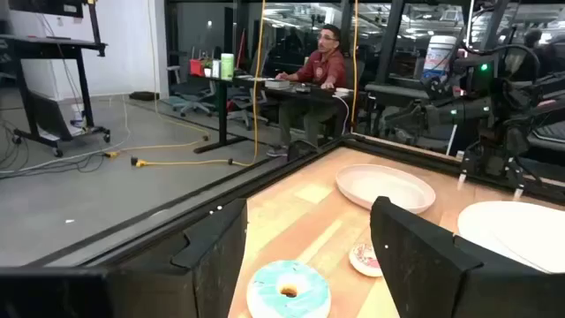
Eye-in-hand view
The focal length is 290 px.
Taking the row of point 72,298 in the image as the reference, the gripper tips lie above it.
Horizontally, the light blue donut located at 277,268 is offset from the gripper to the left.
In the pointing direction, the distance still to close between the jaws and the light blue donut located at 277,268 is 6.0 in.
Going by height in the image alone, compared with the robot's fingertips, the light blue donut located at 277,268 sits lower.
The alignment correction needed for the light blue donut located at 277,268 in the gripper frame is 0.7 in to the left and 6.2 in down.
